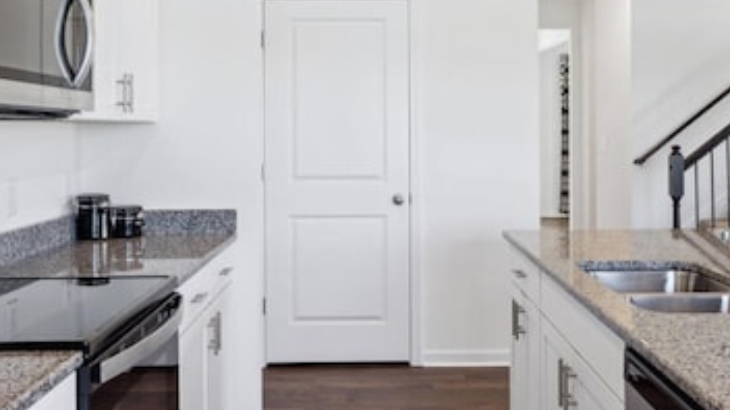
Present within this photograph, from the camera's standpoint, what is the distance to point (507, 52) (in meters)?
4.48

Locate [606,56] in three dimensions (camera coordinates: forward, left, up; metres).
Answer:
(7.22, -2.20, 1.35)

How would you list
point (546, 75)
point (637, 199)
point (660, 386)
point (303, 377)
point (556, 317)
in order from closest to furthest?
point (660, 386) < point (556, 317) < point (303, 377) < point (637, 199) < point (546, 75)

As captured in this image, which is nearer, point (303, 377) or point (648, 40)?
point (303, 377)

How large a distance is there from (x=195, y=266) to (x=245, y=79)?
99cm

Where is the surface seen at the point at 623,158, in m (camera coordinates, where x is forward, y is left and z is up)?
(6.80, -2.21, 0.40)

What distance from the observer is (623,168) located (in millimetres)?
6828

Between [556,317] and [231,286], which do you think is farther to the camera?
[231,286]

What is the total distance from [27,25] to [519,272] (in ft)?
6.03

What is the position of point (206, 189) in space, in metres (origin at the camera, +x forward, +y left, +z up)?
(3.28, 0.64, 0.06)

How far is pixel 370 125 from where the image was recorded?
4495mm

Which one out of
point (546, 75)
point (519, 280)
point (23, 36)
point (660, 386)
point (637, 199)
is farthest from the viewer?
point (546, 75)

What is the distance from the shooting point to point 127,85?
2814mm

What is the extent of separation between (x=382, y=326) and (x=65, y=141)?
2149 millimetres

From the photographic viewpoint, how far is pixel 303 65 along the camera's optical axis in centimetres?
447

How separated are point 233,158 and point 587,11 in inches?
225

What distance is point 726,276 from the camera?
86.7 inches

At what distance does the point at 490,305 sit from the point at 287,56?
5.92 ft

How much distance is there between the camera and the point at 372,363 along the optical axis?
179 inches

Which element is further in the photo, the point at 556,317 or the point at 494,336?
the point at 494,336

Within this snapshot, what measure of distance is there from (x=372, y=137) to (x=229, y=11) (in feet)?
4.71

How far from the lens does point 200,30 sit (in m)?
3.25

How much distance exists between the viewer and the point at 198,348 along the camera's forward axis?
8.53 ft
